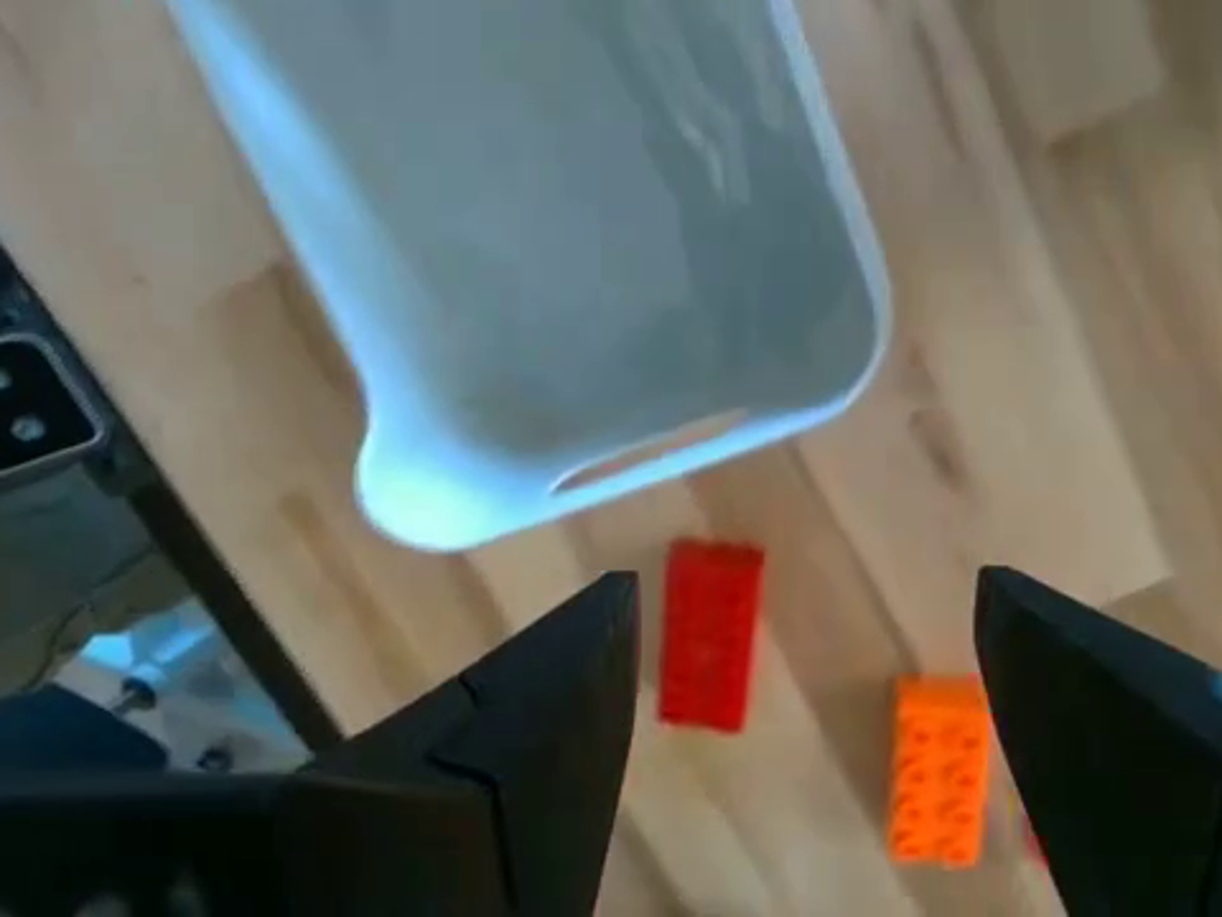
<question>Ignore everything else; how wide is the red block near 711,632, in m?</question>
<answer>About 0.033m</answer>
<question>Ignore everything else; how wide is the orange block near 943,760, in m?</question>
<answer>About 0.033m</answer>
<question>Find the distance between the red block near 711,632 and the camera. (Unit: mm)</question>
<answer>About 282mm</answer>
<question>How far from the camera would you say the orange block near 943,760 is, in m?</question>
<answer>About 0.279m</answer>
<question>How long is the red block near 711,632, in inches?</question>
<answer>About 2.7in</answer>
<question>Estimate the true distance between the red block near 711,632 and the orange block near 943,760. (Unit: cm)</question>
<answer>About 8.9cm</answer>
